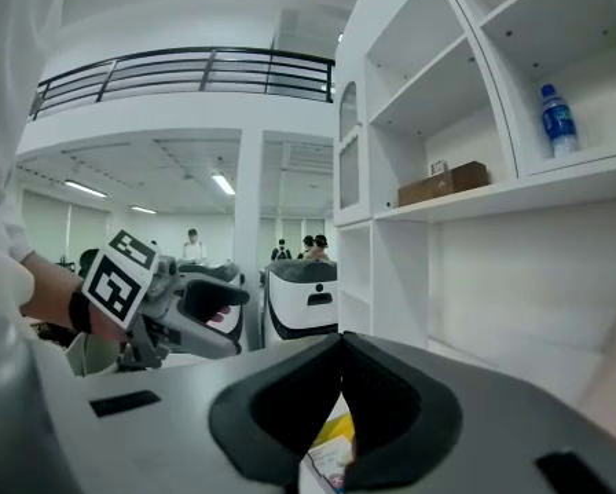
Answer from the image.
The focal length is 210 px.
**Question:** Estimate depth: point (490, 224). In inches, please. Digits only.
**Answer:** 17.8

**Question:** Estimate depth: point (278, 95). In inches, please. Digits only.
**Answer:** 81.9

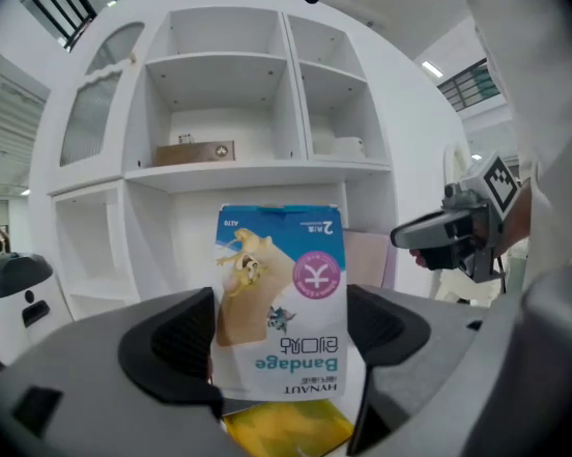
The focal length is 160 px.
**Question:** Estimate depth: point (201, 175). In inches, please. Digits only.
**Answer:** 12.5

**Question:** Estimate depth: point (222, 238). In inches, please. Digits only.
**Answer:** 3.5

